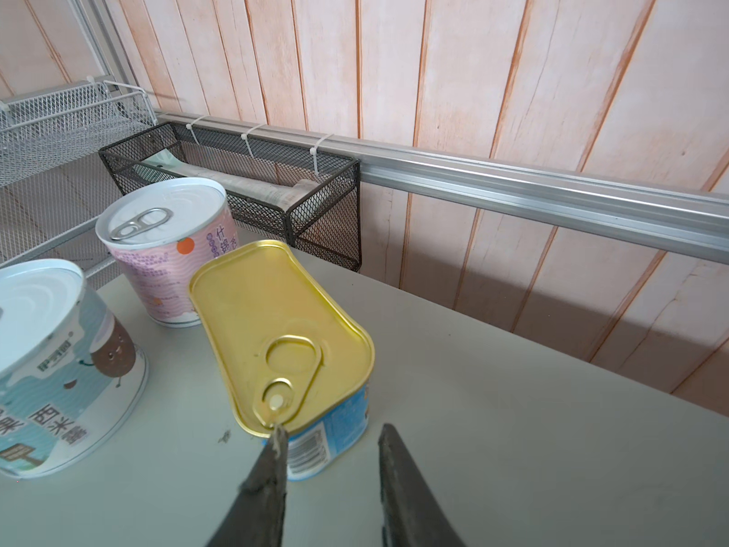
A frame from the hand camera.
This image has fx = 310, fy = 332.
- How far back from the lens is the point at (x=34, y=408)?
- 10.8 cm
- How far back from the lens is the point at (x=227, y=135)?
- 36.8 cm
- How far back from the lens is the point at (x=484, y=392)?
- 15.9 cm
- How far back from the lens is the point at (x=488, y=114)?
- 27.5 cm
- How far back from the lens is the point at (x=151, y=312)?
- 18.1 cm
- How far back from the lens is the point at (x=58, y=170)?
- 41.5 cm
